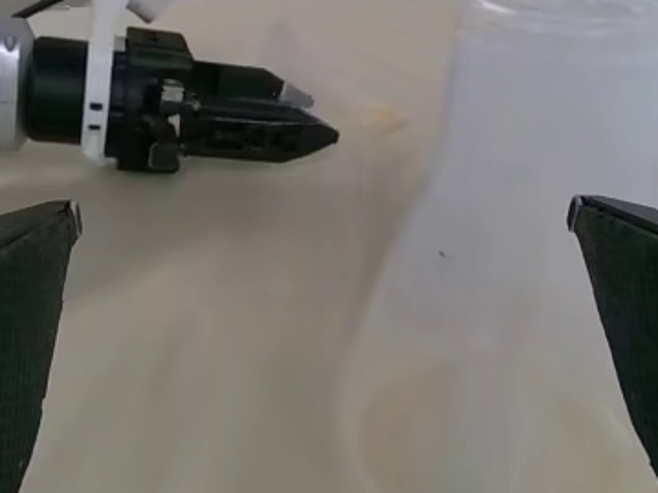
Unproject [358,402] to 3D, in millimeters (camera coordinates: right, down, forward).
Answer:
(9, 48, 232)

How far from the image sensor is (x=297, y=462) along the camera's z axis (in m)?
0.215

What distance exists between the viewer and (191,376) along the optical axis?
241mm

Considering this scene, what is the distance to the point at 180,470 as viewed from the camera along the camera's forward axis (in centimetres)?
21.2

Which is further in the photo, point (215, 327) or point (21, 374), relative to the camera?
point (215, 327)

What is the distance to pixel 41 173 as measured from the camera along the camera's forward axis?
13.84 inches

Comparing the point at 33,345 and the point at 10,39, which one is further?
the point at 10,39

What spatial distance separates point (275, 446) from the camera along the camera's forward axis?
0.220 metres

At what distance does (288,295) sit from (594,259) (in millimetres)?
185

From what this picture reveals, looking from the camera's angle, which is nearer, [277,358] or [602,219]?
[602,219]

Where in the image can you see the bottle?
(523, 275)

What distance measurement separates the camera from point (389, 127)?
393 mm

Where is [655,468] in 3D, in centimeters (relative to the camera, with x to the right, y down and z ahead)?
(3.7, 2.5, 8.5)

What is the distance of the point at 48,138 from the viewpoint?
12.93 inches

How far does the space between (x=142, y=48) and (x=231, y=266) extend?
0.110 meters

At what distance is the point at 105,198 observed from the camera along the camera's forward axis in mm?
337

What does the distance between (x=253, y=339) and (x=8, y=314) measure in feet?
0.602

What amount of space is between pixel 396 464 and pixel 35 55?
23.0cm
